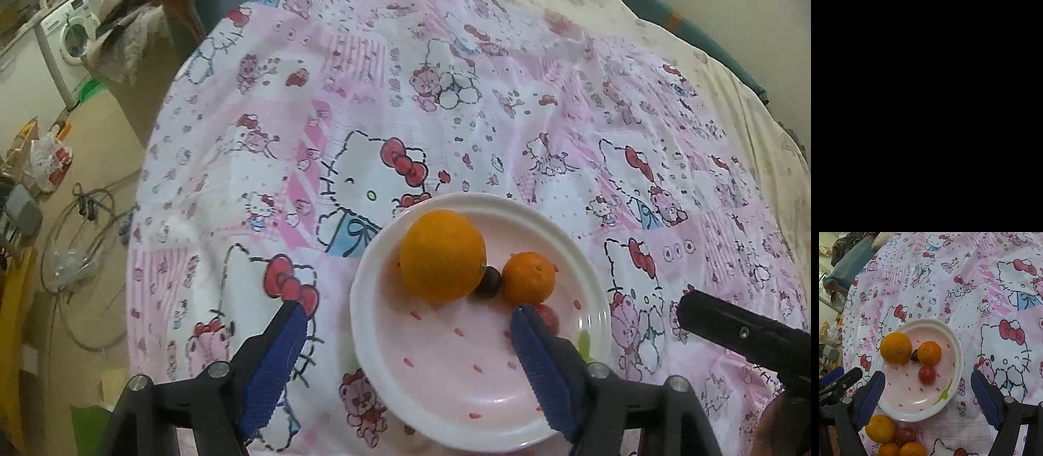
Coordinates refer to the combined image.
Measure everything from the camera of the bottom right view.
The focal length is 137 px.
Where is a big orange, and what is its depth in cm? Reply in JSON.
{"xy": [896, 348], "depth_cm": 24.5}
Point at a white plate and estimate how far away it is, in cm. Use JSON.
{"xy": [955, 344], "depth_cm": 21.6}
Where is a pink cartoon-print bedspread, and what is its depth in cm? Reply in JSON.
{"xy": [1021, 278], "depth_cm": 19.7}
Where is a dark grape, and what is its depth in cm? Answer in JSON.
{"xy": [914, 356], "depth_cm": 25.5}
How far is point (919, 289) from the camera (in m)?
0.338
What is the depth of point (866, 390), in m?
0.085
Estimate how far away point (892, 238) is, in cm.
52.9
